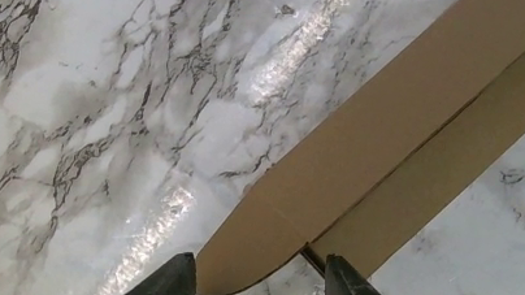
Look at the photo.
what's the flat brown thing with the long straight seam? a piece of cardboard, maybe a box
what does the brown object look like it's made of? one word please cardboard
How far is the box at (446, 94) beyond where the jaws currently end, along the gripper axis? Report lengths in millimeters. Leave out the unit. 43
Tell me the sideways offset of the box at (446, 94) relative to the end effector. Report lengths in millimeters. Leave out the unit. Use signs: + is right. 57
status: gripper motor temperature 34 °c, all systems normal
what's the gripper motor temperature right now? the gripper motor is at 34 °c.
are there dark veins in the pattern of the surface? yes, there are
